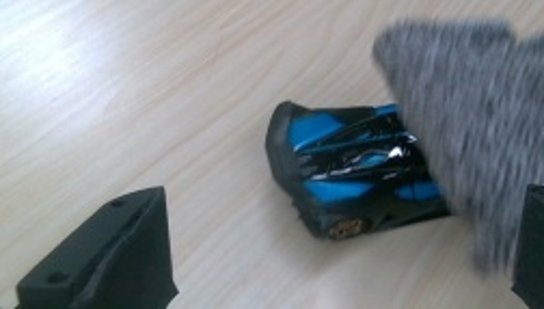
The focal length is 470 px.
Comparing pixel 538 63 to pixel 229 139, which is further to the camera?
pixel 229 139

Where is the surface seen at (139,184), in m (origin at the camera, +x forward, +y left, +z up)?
(0.249, 0.069, -0.016)

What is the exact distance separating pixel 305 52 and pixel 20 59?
18.0 cm

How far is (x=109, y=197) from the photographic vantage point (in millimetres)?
243

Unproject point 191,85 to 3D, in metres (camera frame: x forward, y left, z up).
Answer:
(0.294, 0.049, 0.042)

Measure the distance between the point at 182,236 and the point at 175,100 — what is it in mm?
92

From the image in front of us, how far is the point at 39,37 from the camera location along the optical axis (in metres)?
0.317

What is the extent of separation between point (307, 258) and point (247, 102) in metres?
0.107

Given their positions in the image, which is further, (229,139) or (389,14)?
(389,14)

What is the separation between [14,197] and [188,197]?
3.46 inches

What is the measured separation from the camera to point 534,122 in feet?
0.505

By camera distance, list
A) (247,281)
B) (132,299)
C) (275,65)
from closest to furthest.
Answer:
(132,299) → (247,281) → (275,65)

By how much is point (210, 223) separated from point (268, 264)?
3.7cm

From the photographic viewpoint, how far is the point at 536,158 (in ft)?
0.493

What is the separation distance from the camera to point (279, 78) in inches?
11.75

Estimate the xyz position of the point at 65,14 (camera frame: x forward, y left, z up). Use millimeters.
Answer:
(333, 140, 95)

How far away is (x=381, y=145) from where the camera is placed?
0.225 meters

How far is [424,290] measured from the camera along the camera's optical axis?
213mm

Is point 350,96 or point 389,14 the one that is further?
point 389,14

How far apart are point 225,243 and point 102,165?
82 millimetres

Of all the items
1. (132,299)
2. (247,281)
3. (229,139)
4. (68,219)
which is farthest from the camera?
(229,139)

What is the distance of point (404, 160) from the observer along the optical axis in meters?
0.222

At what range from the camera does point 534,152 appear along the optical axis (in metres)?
0.151
